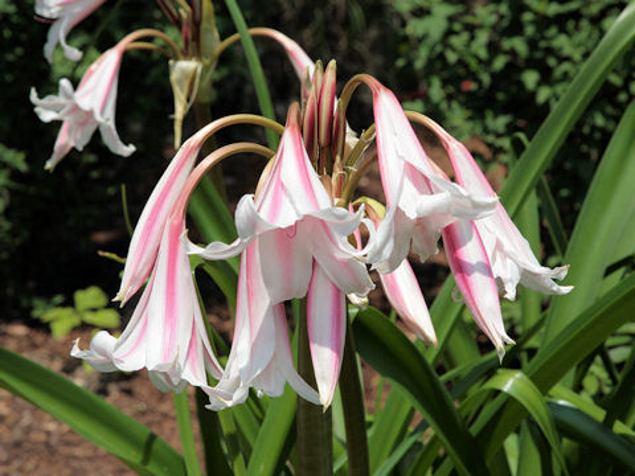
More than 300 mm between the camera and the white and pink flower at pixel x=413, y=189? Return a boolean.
True
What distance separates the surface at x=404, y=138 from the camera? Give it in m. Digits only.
0.648
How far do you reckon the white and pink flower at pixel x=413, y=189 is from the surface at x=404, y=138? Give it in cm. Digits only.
3.4
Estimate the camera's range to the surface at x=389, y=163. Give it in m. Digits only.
0.639
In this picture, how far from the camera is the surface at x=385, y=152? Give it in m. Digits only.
0.646
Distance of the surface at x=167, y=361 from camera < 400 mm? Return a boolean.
False
